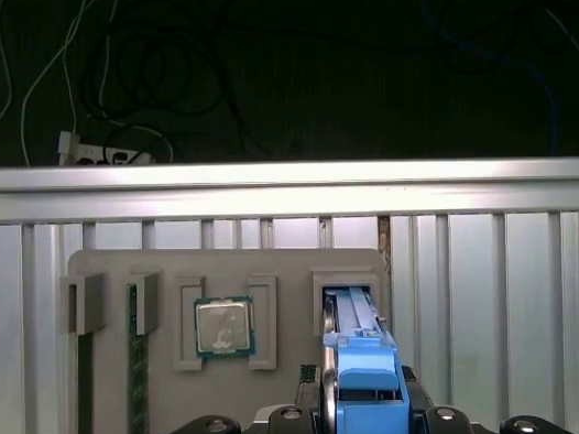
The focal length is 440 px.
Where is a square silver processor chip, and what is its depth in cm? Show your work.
Position in the image: (225, 331)
Opposite edges: (222, 298), (225, 353)
Apparent span = sqrt((225 - 222)^2 + (353 - 298)^2) = 55 px
Actual span ≈ 3.5 cm
Depth = focal length * actual span / apparent span = 440 * 3.5 / 55 = 28.0 cm
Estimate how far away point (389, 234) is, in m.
0.301
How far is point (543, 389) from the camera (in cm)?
30.1
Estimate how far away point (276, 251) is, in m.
0.288
